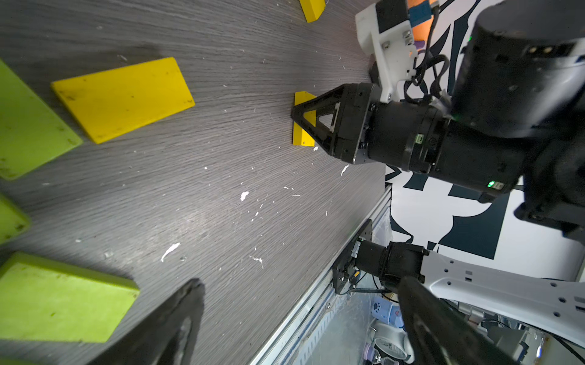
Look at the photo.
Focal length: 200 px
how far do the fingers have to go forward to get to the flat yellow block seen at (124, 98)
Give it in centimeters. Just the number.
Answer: 5.9
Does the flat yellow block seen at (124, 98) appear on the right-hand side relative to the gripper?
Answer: no
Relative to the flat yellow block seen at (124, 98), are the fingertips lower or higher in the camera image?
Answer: lower
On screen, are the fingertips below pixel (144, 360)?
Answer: no
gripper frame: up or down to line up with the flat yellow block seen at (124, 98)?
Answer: up
